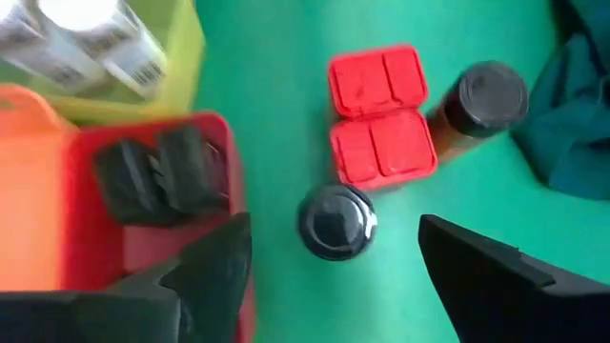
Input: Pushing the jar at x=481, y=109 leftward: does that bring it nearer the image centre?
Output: yes
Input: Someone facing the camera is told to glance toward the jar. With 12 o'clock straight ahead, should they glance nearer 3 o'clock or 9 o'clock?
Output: 9 o'clock
